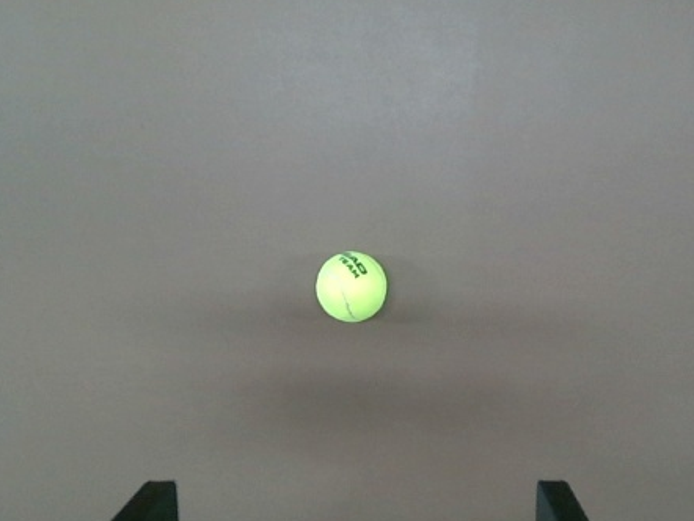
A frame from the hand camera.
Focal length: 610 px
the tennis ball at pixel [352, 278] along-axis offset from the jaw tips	39 centimetres
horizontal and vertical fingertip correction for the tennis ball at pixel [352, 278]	left by 3 centimetres; up by 1 centimetre
